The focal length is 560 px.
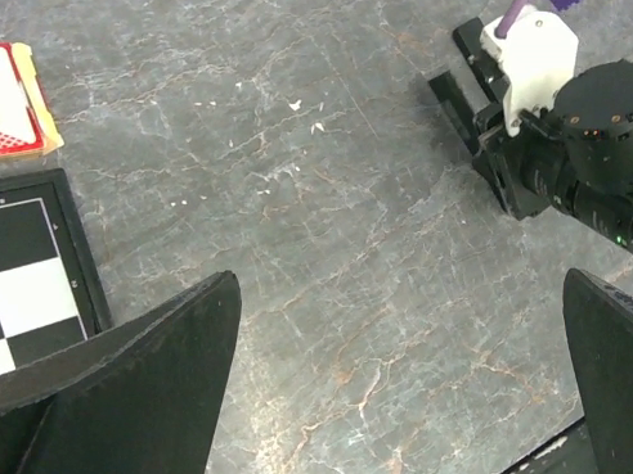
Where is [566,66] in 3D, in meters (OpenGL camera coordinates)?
(0.167, 0.115, -0.347)

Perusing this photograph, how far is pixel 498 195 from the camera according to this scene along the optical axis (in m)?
0.485

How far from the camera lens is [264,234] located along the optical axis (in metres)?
0.422

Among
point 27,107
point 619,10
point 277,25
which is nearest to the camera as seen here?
point 27,107

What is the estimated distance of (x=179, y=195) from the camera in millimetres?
401

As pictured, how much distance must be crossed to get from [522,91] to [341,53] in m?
0.176

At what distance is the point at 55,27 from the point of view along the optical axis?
0.383 meters

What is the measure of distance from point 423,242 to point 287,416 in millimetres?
182

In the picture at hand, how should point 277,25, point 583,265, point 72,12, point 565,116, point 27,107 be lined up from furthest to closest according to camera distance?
point 583,265
point 277,25
point 72,12
point 27,107
point 565,116

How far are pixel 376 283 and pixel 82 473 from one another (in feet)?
1.245

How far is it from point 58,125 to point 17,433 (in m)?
0.343

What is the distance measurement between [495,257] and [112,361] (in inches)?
18.27

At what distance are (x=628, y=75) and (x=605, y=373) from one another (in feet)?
0.757

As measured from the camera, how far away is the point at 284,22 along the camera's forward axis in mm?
454

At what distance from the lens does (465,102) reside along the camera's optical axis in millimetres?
510

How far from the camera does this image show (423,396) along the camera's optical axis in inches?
18.03

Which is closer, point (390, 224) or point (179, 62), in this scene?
point (179, 62)

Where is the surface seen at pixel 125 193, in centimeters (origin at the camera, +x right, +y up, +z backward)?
(-12.2, 2.9, -38.7)

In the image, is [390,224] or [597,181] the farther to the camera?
[390,224]

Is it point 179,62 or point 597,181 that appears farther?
point 179,62

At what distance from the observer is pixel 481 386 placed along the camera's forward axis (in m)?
0.484

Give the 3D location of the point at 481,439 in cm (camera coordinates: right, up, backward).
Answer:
(14.5, -17.8, -47.5)

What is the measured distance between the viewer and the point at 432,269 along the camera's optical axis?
0.479m
